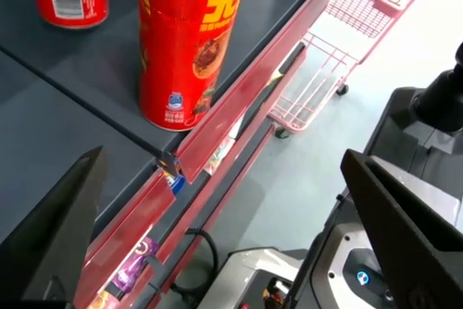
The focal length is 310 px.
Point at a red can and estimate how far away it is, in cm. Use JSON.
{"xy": [184, 32], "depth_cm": 19.3}
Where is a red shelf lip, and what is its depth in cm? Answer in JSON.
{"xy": [199, 145], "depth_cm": 29.1}
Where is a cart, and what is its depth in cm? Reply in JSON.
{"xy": [329, 68], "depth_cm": 174.9}
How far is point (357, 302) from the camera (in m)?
0.375
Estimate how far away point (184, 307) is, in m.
1.017
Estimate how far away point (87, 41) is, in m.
0.305
